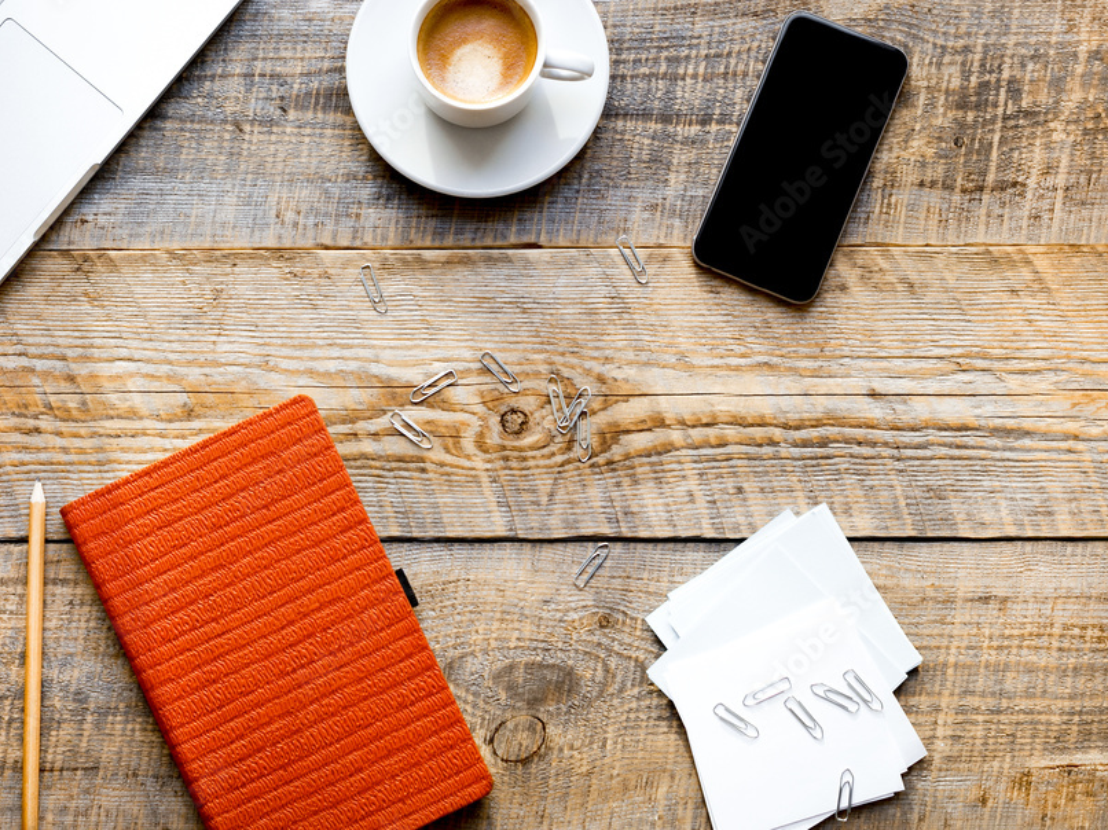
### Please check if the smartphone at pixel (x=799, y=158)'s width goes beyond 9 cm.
no

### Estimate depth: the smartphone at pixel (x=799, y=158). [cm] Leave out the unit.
57.1

